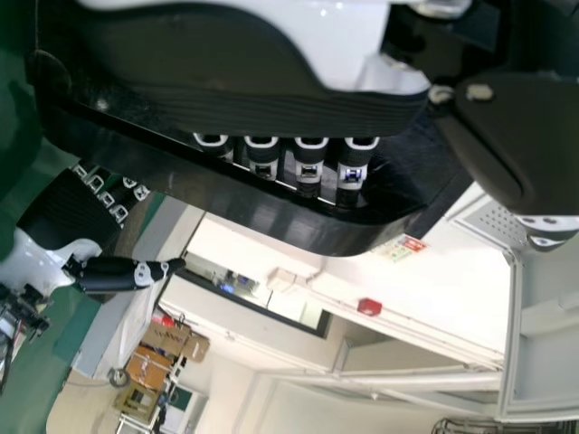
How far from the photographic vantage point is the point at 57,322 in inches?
16.95

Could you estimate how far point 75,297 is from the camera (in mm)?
466

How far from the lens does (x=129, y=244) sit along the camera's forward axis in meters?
0.51
